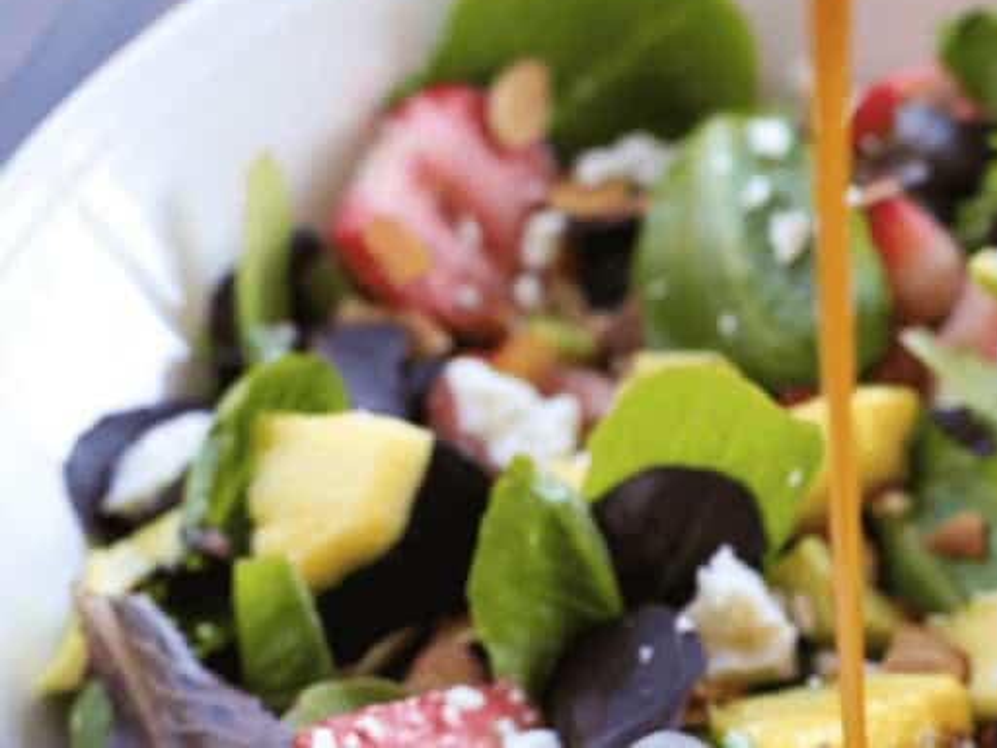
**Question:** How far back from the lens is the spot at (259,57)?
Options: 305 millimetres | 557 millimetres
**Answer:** 557 millimetres

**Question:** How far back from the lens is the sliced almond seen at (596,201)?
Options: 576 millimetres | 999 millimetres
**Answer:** 576 millimetres

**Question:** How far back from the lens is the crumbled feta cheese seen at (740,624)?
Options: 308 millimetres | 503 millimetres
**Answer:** 503 millimetres

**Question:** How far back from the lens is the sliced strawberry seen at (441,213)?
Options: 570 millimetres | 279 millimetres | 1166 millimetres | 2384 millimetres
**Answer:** 570 millimetres

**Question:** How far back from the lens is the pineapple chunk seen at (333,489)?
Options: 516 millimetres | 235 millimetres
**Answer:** 516 millimetres

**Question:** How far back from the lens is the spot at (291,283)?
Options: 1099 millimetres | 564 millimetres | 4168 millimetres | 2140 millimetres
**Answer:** 564 millimetres

